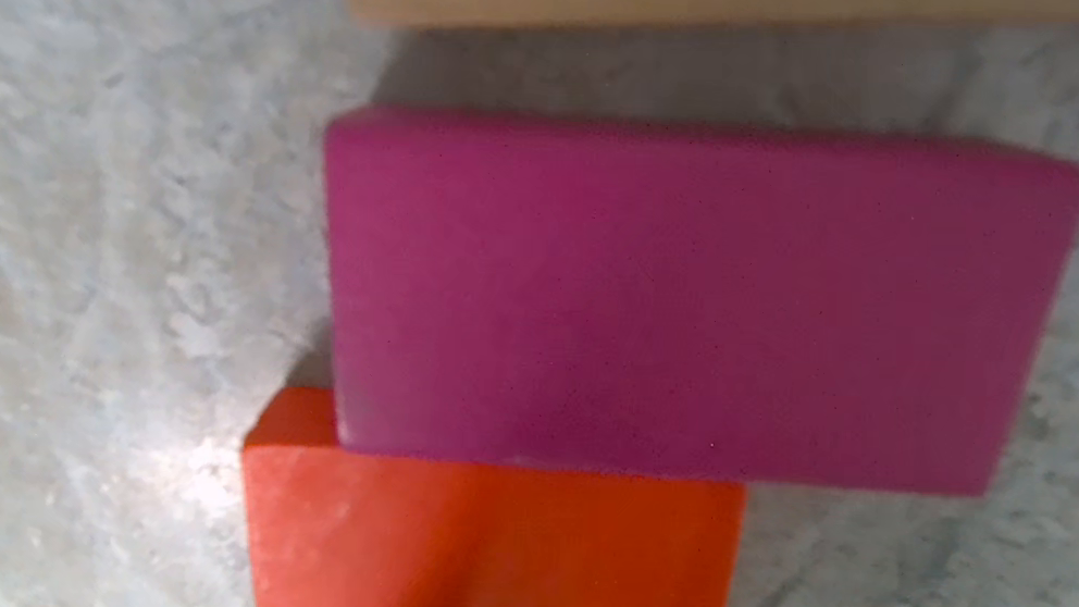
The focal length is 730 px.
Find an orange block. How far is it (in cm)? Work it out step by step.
Position in the image: (438, 561)
Endpoints: (246, 511), (729, 580)
Size in the image = √((729 - 246)² + (580 - 511)²) = 488 px
Real size ≈ 5.2 cm
Distance from the camera = focal length × real size / size in the image = 730 × 5.2 / 488 = 7.8 cm
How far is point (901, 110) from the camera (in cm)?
7.2
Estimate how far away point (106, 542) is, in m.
0.095
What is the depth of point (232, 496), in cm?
9.2
